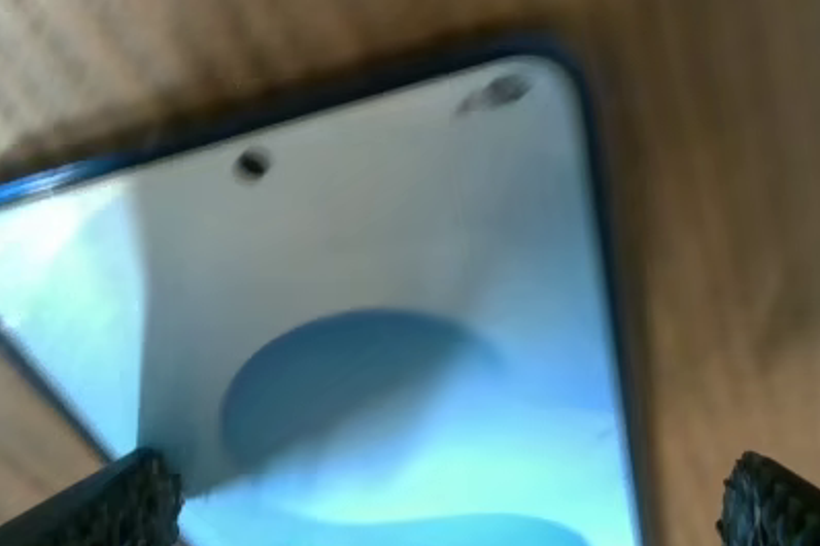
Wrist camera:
Q: how far sideways is the phone from the tool tip
A: Close to 20 millimetres left.
Q: Given the wrist camera frame, should the end effector be moved up or down to point directly at the phone?
A: Nudge it up.
